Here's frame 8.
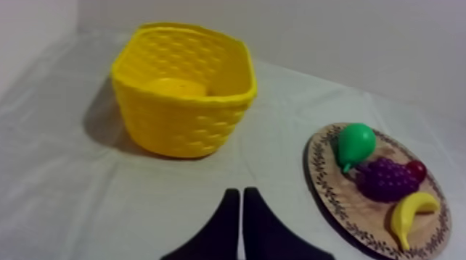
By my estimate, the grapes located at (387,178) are 382 mm from the camera.
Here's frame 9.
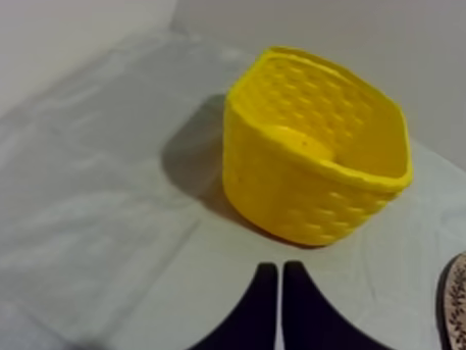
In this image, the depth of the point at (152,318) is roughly 283 mm.
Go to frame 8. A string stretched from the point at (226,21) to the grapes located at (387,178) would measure 495 mm.
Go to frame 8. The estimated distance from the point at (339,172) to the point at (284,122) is 141 mm.
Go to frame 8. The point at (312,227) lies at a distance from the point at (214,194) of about 132 mm.
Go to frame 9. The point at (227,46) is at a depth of 719 mm.
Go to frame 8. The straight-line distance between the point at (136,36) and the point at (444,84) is 851 mm.
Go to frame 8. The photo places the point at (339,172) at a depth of 423 mm.
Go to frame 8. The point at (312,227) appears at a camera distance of 332 mm.
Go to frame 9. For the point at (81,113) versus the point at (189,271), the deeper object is the point at (81,113).
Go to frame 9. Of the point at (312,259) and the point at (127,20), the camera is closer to the point at (312,259).
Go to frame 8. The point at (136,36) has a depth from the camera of 407 mm.
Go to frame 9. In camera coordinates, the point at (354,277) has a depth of 374 mm.
